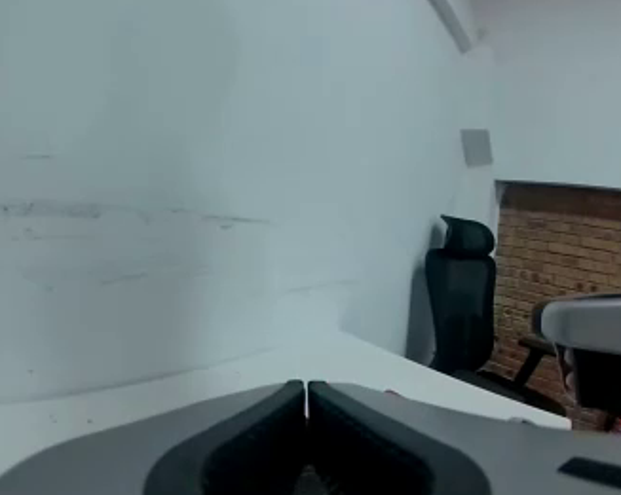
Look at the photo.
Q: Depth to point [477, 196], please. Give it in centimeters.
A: The camera is 142.1 cm from point [477, 196].
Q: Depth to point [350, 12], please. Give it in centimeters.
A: The camera is 64.2 cm from point [350, 12].
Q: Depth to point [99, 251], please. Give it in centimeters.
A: The camera is 35.8 cm from point [99, 251].
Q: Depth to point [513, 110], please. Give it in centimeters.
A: The camera is 125.2 cm from point [513, 110].
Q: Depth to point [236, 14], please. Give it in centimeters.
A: The camera is 43.2 cm from point [236, 14].
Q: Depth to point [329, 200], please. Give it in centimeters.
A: The camera is 68.9 cm from point [329, 200].
